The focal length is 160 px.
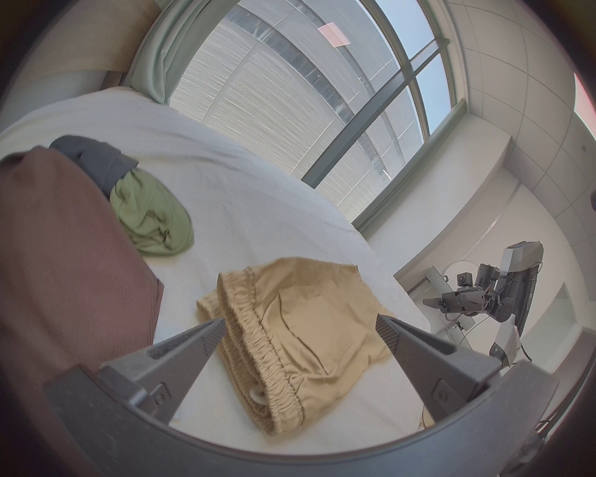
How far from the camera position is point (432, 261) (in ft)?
6.481

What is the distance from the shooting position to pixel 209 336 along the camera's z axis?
70 mm

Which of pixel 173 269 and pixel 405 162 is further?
pixel 405 162

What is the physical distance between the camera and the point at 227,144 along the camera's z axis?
68.7 centimetres

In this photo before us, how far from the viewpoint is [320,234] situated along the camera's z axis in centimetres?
58.4

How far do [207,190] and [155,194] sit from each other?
0.490ft

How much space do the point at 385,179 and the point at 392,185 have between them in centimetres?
15.2

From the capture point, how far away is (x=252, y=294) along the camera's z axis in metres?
0.149

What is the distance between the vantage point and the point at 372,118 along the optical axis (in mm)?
1144

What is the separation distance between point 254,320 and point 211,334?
6.8cm

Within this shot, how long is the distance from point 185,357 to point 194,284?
13.7 cm

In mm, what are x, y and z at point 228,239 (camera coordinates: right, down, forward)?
(-115, 1, 255)

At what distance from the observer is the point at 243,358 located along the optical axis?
11.3 centimetres

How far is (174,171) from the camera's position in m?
0.265

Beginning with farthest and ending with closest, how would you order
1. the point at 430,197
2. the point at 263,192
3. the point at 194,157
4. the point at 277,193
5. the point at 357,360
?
1. the point at 430,197
2. the point at 277,193
3. the point at 263,192
4. the point at 194,157
5. the point at 357,360

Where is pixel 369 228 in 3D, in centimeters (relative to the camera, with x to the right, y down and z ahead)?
(96.9, -13.7, 205.4)

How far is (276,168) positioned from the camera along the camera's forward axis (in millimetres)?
1040

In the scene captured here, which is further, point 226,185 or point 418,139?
point 418,139

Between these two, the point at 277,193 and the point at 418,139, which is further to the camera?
the point at 418,139

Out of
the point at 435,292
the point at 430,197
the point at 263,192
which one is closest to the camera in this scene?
the point at 263,192

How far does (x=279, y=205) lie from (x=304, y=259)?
0.310 m

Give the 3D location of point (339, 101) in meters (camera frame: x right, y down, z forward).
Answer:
(0.346, -1.154, 1.073)

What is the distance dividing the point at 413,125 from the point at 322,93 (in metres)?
1.309
